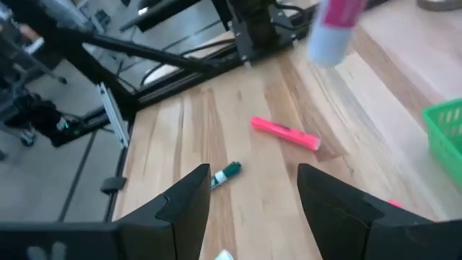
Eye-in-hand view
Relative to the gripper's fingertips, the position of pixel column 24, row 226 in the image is lower.
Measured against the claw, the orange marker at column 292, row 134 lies right.
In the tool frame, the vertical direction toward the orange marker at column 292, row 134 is down.
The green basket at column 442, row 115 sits 25 centimetres from the gripper's fingertips.
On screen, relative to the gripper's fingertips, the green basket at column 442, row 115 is higher.
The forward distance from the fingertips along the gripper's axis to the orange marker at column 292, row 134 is 22 centimetres.
